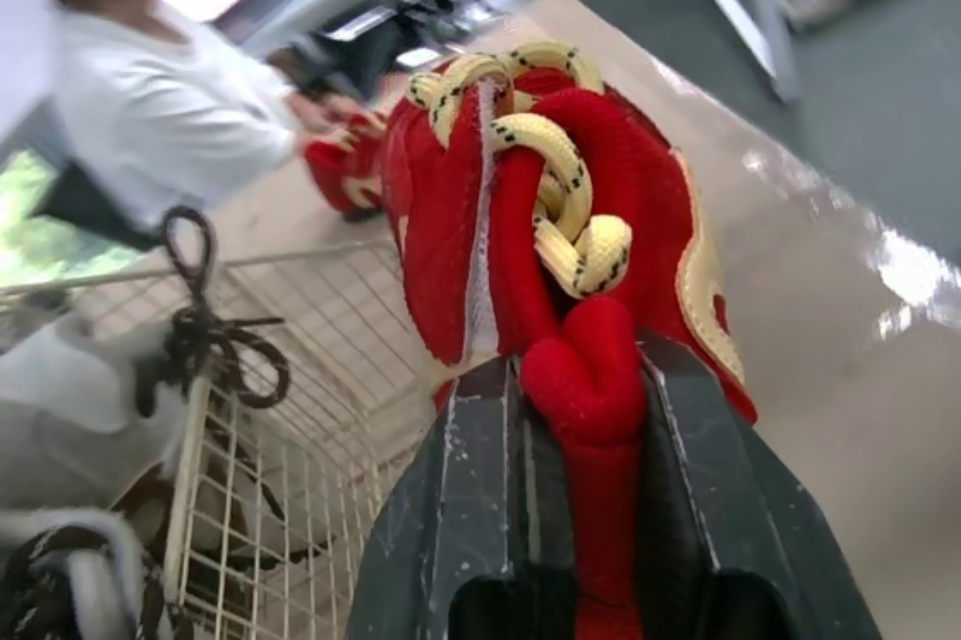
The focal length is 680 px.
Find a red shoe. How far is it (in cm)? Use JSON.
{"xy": [342, 163], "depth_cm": 50.9}
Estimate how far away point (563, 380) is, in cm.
7.0
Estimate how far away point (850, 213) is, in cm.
31.7
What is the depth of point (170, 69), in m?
0.883
